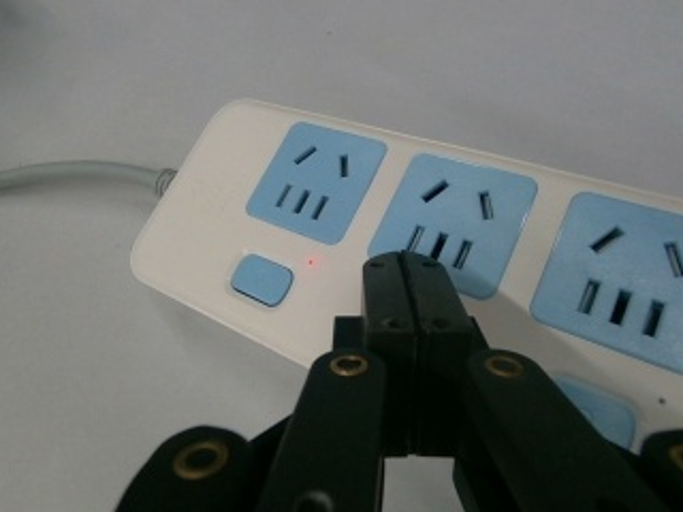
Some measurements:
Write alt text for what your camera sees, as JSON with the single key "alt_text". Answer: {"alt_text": "A robot gripper with closed black fingers over a white power strip with blue sockets on a pale surface."}
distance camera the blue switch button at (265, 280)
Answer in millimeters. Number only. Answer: 127
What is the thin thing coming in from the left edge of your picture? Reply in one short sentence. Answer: It is a grey power cable.
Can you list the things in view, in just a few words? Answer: Power strip, grey cable, black gripper, pale surface
